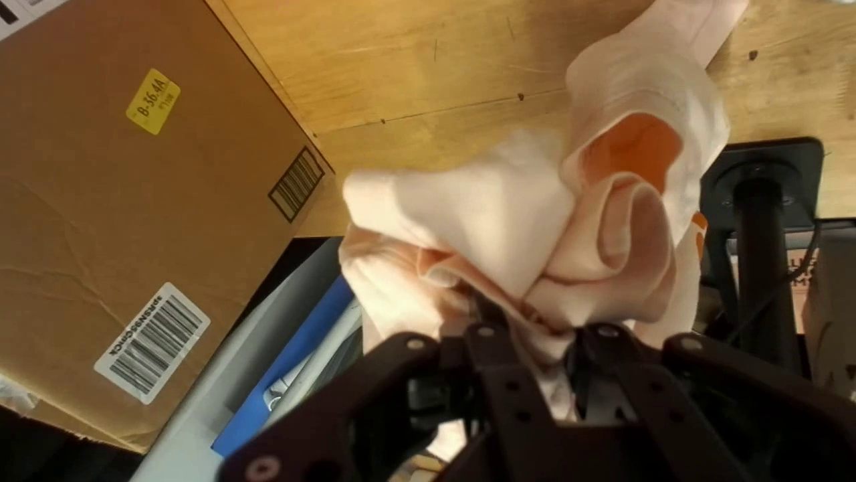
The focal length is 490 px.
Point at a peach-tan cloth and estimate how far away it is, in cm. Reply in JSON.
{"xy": [554, 229], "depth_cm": 13.9}
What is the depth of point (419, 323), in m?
0.154
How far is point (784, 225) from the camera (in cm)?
38.0
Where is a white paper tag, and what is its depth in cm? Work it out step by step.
Position in the image: (138, 363)
Edge pixels: (129, 324), (178, 365)
Apparent size = √((178 - 129)² + (365 - 324)²) = 64 px
Physical size ≈ 5.0 cm
Distance from the camera = focal length · physical size / apparent size = 490 · 5.0 / 64 = 38.3 cm
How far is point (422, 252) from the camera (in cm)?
14.9
